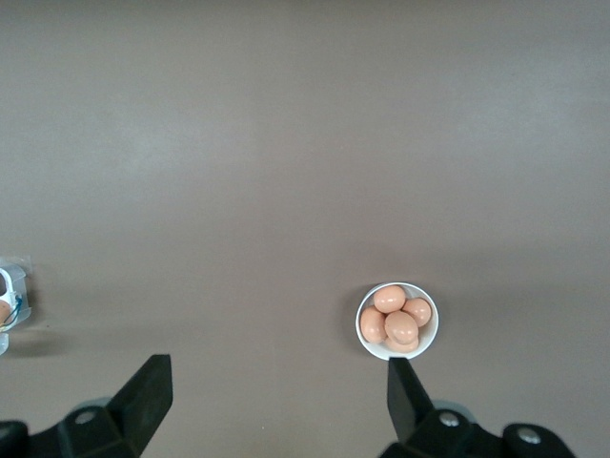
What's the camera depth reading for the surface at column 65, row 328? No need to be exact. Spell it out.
fifty-nine centimetres
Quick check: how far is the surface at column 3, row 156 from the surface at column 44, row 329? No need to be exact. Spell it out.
twenty-eight centimetres
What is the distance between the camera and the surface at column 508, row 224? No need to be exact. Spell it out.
fifty-five centimetres
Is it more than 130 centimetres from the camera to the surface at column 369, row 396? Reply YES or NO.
NO
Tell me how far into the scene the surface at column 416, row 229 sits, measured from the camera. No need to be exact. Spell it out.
fifty-five centimetres
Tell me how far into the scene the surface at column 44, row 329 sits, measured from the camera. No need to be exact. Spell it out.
fifty-nine centimetres
